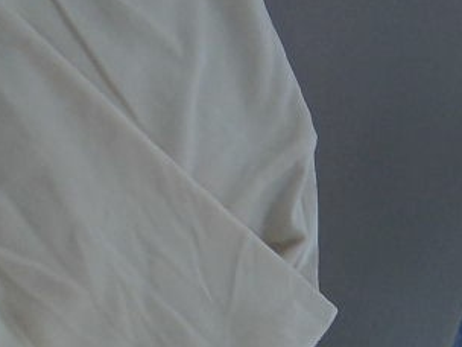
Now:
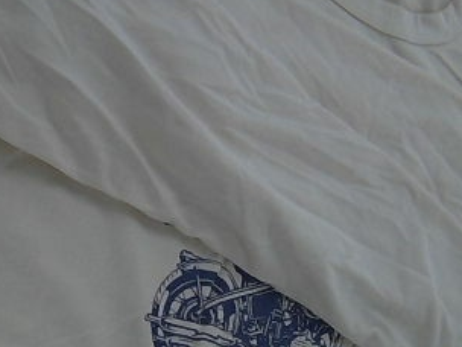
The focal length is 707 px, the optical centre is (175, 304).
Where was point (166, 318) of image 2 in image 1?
out of view
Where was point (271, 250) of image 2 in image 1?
out of view
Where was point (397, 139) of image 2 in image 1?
out of view
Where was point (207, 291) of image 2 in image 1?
out of view
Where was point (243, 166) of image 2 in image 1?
out of view
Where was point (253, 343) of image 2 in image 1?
out of view
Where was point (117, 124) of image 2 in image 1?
out of view
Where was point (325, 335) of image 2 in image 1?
out of view
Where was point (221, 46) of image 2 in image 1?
out of view
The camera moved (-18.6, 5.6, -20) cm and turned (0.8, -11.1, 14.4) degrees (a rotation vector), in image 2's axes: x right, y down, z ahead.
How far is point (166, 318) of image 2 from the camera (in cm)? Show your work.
Same point in image 1: out of view, so can't triangulate
Estimated depth ≈ 31.9 cm
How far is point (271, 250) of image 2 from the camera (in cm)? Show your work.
Same point in image 1: out of view, so can't triangulate
Estimated depth ≈ 34.8 cm
